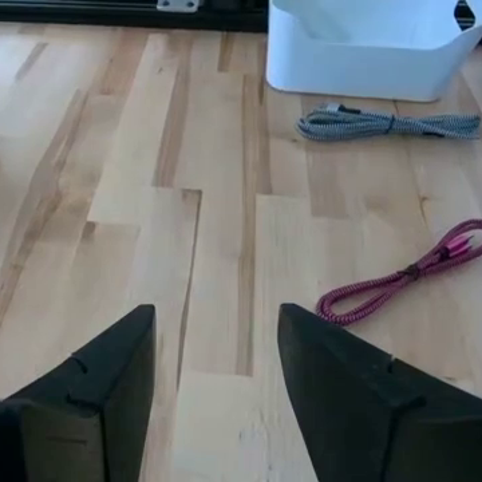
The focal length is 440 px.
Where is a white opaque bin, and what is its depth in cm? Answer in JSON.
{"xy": [383, 48], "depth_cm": 40.1}
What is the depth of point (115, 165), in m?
0.386
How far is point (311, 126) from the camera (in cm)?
40.1
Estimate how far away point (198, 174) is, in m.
0.377
